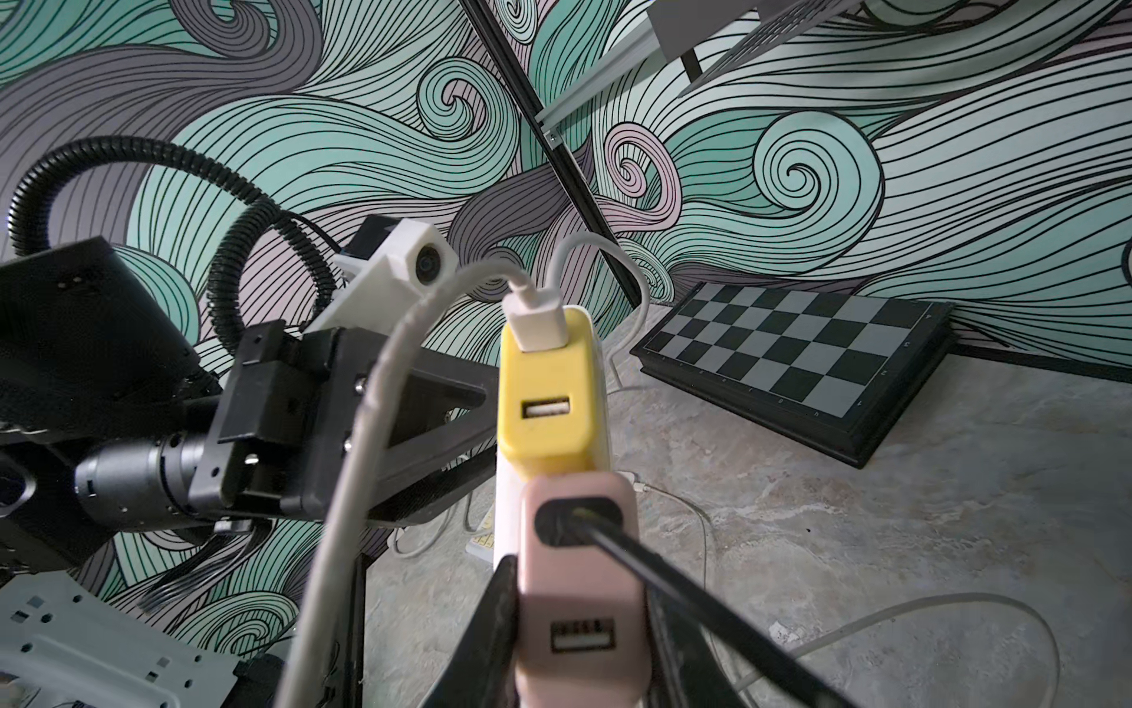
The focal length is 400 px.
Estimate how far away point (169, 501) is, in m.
0.167
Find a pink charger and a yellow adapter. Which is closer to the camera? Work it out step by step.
Pink charger: pixel (583, 662), depth ~ 7.6 cm
Yellow adapter: pixel (552, 384), depth ~ 10.0 cm
Comparison: 7.6 < 10.0
Closer to the camera: pink charger
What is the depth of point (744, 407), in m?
0.477
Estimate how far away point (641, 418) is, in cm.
58.4
